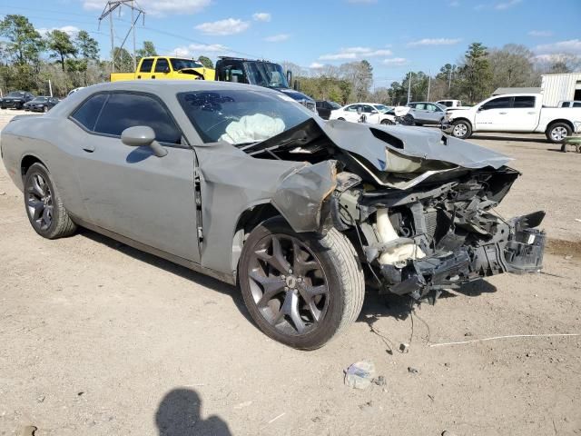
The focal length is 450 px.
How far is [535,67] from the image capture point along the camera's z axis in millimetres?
72000

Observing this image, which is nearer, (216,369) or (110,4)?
(216,369)

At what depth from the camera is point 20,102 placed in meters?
38.1

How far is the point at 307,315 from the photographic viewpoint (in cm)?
298

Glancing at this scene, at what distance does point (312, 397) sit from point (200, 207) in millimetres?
1411

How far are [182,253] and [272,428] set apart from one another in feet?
4.94

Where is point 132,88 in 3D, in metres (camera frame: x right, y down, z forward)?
(-1.33, -1.09, 3.82)

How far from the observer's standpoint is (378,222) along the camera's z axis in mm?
2885

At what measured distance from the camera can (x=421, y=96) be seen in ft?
239

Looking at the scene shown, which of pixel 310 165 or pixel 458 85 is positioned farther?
pixel 458 85

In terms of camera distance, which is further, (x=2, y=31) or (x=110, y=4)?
(x=2, y=31)

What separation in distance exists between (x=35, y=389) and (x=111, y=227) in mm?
1650

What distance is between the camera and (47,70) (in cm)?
5812

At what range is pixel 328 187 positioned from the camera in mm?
2420

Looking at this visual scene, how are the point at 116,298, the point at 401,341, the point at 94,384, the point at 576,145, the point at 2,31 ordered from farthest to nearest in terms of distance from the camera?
the point at 2,31 > the point at 576,145 > the point at 116,298 > the point at 401,341 > the point at 94,384

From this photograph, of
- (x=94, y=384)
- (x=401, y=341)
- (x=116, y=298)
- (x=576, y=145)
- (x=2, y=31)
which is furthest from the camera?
(x=2, y=31)

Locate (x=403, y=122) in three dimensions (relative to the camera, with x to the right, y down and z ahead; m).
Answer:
(5.50, -4.66, 22.03)

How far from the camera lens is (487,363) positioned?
9.05 feet

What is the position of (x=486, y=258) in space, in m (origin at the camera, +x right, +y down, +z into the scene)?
(1.29, 0.27, 2.98)

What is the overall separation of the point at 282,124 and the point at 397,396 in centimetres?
233

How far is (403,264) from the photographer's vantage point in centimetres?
274

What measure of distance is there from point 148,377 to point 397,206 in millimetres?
1856

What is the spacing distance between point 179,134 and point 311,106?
12514mm
